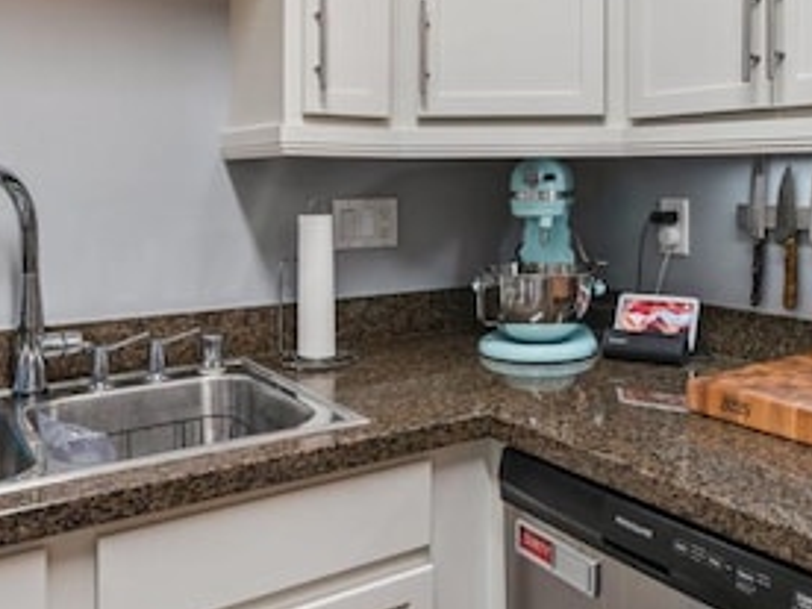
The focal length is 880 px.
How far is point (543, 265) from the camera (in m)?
1.703
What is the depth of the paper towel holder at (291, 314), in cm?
181.2
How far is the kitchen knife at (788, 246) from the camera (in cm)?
164.7
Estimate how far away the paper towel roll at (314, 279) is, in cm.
169.5
